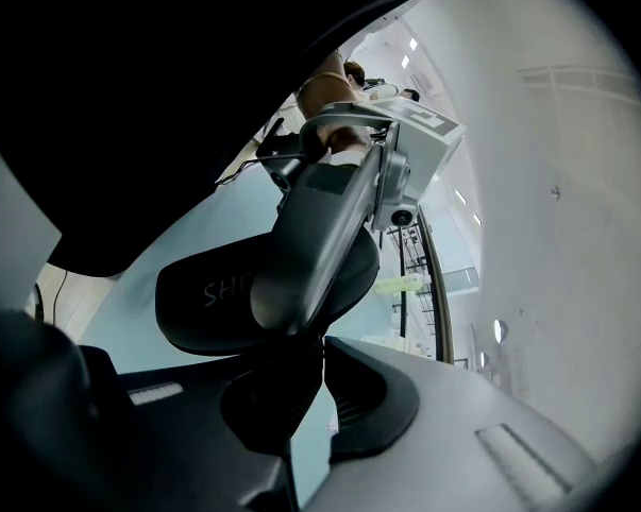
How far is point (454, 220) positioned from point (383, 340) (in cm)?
712.6

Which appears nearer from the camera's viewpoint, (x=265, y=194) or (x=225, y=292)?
(x=225, y=292)

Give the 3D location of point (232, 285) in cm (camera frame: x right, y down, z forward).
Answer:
(-5.4, 1.8, 9.0)

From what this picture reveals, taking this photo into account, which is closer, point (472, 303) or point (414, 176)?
point (414, 176)

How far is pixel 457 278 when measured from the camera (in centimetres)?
427.7

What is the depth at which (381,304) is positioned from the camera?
25.61 inches

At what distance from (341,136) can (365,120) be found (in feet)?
0.084

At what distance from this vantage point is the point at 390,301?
0.744 meters

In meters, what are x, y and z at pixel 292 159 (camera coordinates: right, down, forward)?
(-0.023, -0.079, 0.120)

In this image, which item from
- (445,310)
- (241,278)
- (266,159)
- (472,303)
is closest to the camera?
(241,278)

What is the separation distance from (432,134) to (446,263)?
6383 millimetres

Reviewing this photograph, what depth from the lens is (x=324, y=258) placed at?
0.069m

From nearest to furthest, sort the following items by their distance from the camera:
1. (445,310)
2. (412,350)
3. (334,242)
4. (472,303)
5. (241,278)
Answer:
1. (334,242)
2. (241,278)
3. (412,350)
4. (445,310)
5. (472,303)

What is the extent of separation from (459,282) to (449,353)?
17.847 feet

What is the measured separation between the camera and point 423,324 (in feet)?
16.011

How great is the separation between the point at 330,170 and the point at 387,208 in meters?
0.067

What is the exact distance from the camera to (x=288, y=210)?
75 mm

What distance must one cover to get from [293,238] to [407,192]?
10.5 centimetres

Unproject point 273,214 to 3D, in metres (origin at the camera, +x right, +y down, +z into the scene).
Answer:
(-0.108, -0.097, 0.358)

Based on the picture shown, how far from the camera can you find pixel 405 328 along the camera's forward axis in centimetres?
74.9

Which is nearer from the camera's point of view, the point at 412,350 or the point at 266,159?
the point at 266,159

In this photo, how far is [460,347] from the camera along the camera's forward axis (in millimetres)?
4135

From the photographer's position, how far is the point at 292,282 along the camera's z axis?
0.227 ft
